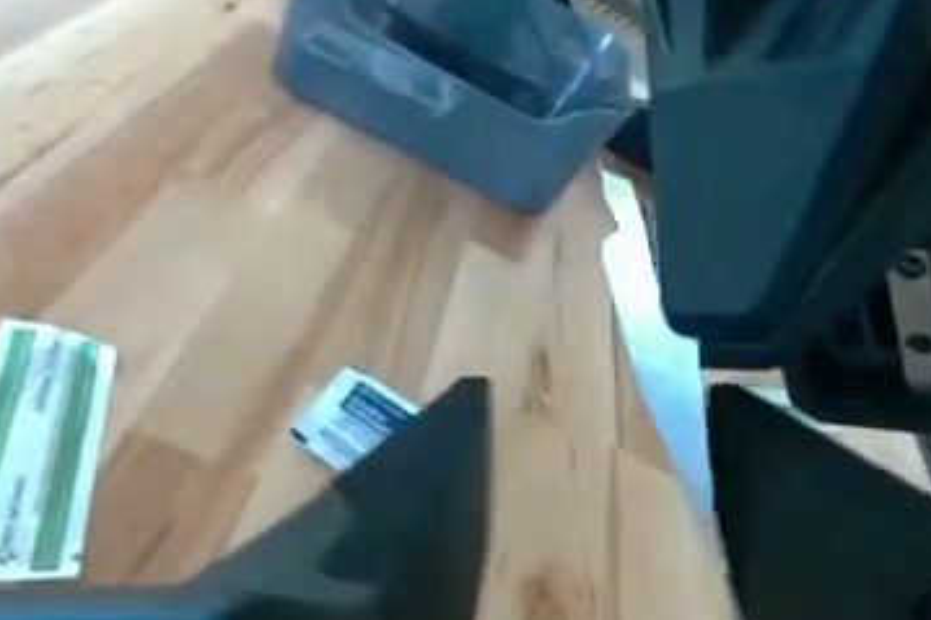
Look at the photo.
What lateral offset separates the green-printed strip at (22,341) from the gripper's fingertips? 18.1 cm left
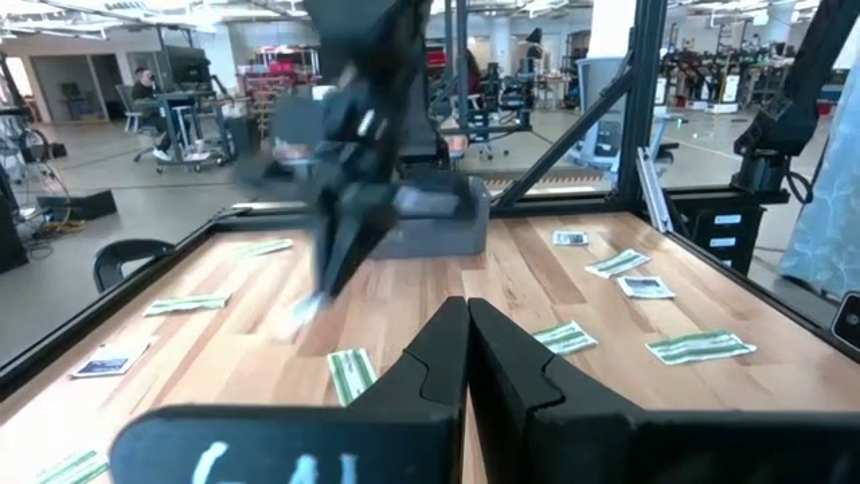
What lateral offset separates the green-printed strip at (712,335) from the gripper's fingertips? 25.8 cm right
